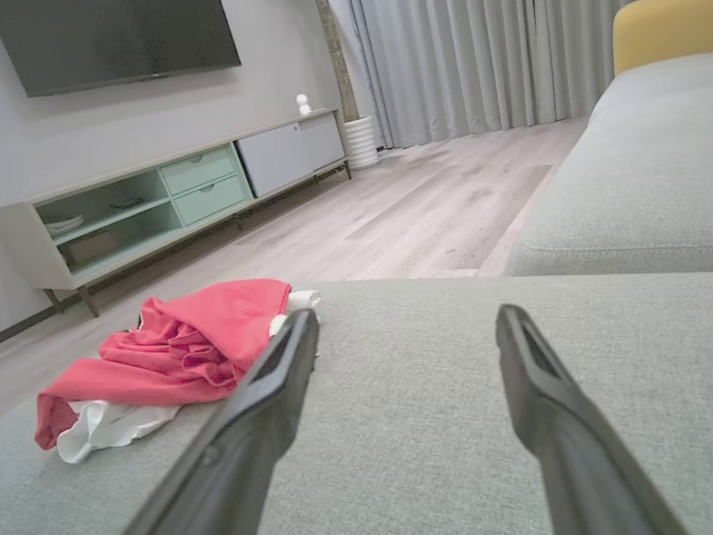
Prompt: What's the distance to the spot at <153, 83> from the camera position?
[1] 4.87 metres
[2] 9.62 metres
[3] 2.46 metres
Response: [3] 2.46 metres

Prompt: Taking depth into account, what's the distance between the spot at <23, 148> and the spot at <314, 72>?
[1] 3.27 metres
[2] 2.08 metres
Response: [2] 2.08 metres

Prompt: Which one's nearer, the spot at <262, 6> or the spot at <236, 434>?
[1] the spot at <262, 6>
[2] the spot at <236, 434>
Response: [2] the spot at <236, 434>

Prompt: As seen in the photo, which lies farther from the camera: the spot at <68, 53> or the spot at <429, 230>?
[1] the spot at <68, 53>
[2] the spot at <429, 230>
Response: [1] the spot at <68, 53>

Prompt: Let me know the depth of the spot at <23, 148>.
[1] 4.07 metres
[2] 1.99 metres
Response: [2] 1.99 metres

